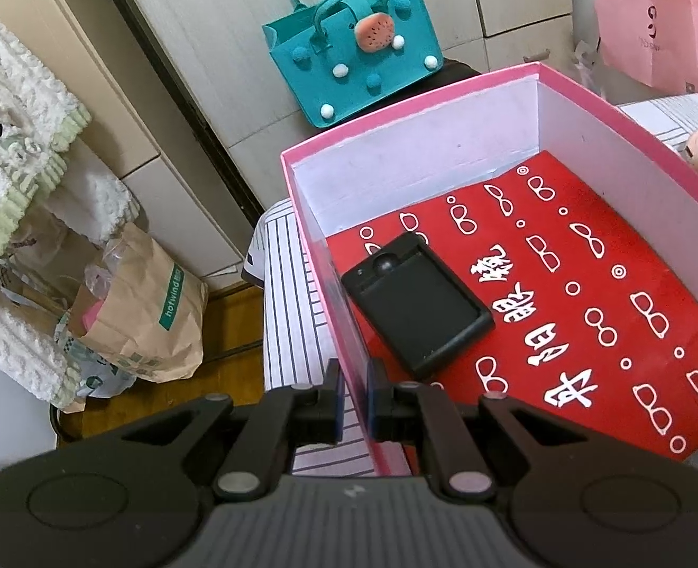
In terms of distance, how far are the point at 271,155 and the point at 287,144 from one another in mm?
50

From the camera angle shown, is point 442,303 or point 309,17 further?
point 309,17

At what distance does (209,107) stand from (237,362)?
0.718 meters

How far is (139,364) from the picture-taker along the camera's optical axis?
2.845ft

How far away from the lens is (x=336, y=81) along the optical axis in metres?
0.645

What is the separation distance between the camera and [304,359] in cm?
28.1

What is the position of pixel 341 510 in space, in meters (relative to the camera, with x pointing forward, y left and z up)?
(0.053, 0.001, -0.034)

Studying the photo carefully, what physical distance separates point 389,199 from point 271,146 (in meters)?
0.689

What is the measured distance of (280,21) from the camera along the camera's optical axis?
25.14 inches

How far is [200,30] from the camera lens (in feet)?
2.095

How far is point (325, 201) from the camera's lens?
0.913ft

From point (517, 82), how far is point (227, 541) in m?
0.302

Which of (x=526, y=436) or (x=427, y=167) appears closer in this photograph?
(x=526, y=436)

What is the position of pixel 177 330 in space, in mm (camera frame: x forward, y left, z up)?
(919, 430, -118)

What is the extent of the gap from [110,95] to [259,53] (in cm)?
38.8

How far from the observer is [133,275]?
2.736ft

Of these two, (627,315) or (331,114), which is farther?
(331,114)

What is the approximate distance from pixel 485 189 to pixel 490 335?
0.397 feet

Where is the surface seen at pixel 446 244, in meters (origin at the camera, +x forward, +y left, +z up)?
(0.266, -0.067, 0.027)

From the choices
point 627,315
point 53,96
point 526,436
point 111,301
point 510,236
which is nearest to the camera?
point 526,436

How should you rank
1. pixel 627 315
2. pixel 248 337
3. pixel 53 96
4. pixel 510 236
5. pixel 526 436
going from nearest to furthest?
1. pixel 526 436
2. pixel 627 315
3. pixel 510 236
4. pixel 53 96
5. pixel 248 337

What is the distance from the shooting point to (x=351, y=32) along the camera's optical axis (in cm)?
57.9

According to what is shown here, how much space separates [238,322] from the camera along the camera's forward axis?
1.208 meters
